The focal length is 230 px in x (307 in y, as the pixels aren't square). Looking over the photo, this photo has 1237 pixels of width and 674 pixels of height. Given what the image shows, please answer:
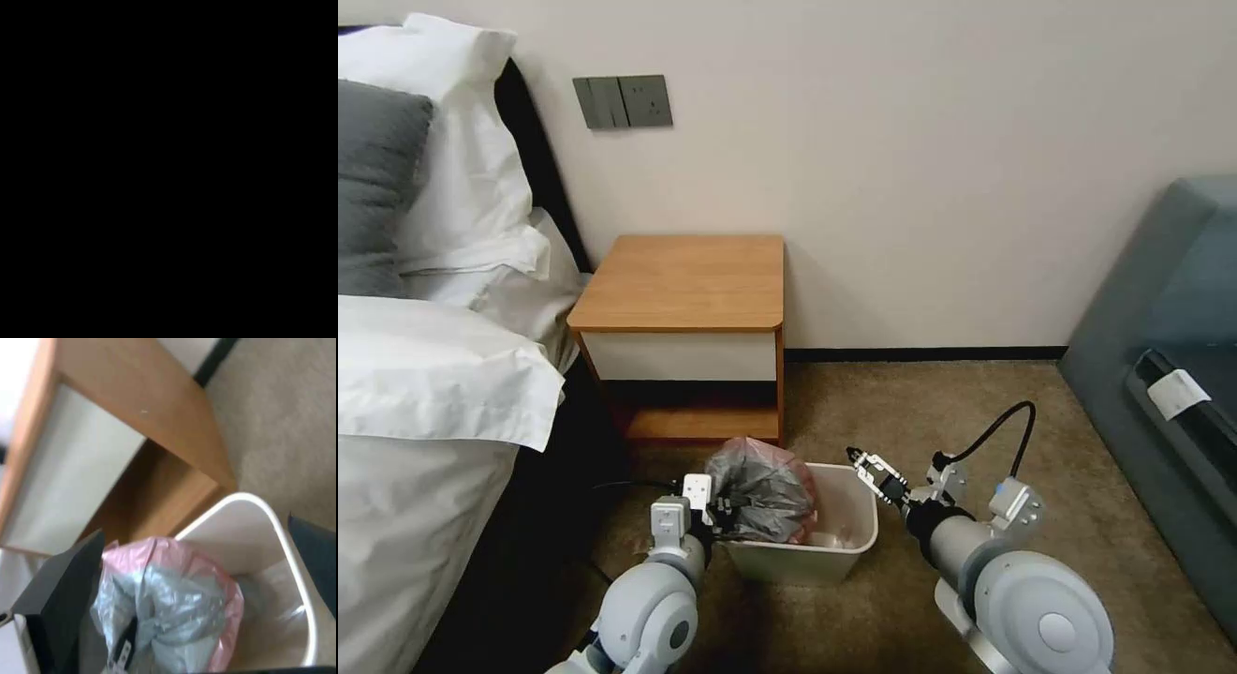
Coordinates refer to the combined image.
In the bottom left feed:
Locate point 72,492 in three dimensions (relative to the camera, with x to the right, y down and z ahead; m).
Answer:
(-0.185, -0.021, 0.455)

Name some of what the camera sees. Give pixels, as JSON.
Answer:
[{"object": "bag", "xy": [164, 599]}]

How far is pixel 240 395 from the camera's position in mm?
631

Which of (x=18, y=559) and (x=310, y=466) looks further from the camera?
(x=18, y=559)

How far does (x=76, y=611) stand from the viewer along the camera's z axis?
95 mm

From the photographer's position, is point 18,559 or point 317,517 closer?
point 317,517

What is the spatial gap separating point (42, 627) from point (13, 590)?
2.001 ft

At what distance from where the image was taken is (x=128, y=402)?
0.39m

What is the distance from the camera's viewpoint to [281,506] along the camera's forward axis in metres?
0.50

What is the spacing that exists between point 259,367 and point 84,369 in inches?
18.43

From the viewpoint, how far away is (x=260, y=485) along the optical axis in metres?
0.55

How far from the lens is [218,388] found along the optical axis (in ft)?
2.28

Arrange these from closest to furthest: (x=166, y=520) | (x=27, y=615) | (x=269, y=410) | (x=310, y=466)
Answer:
(x=27, y=615), (x=310, y=466), (x=269, y=410), (x=166, y=520)

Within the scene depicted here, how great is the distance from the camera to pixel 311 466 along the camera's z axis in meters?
0.46

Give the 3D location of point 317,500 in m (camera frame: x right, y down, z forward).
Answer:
(0.304, -0.008, 0.442)

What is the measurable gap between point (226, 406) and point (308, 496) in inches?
12.41

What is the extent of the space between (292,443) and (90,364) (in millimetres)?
432

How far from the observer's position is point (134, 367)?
468 mm
